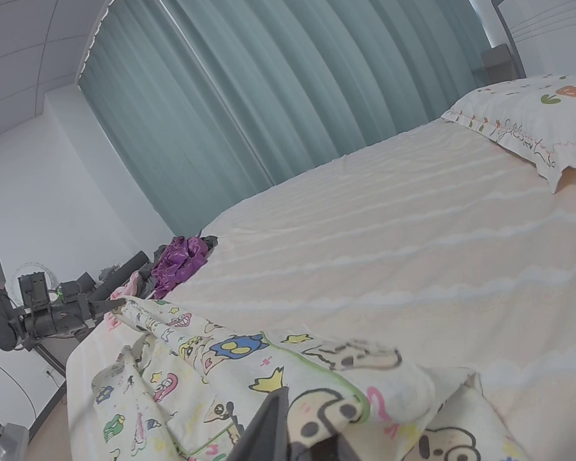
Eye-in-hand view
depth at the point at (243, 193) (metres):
1.90
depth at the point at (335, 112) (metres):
1.34
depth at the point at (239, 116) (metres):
1.59
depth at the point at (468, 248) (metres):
0.19
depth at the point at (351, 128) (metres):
1.35
